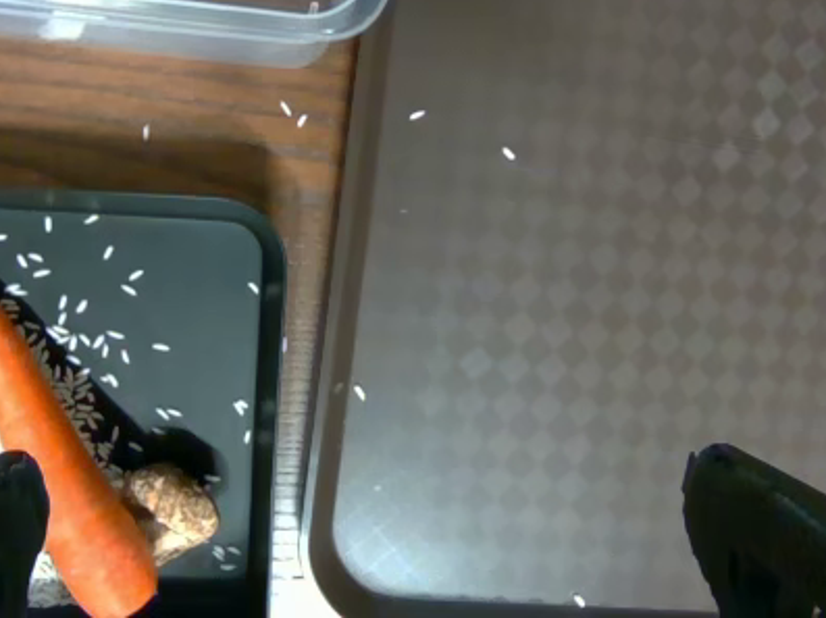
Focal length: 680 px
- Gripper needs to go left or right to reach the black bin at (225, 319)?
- Left
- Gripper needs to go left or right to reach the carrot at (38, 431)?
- Left
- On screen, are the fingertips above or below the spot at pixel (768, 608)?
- Above
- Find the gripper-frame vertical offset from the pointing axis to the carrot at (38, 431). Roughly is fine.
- Down by 102 millimeters
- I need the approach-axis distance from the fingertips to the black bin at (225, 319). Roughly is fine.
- 174 millimeters
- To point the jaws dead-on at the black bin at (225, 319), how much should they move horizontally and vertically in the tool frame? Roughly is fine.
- Left by 60 millimeters, then down by 84 millimeters
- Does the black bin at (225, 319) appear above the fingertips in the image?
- Yes
